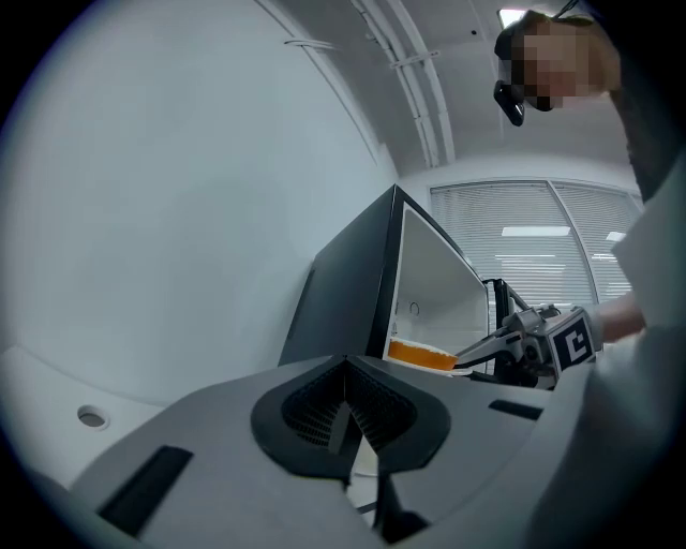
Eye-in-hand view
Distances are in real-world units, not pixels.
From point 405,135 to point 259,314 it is 77.7 inches.
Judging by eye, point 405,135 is 50.7 inches from the camera.
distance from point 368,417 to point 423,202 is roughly 60.6 inches
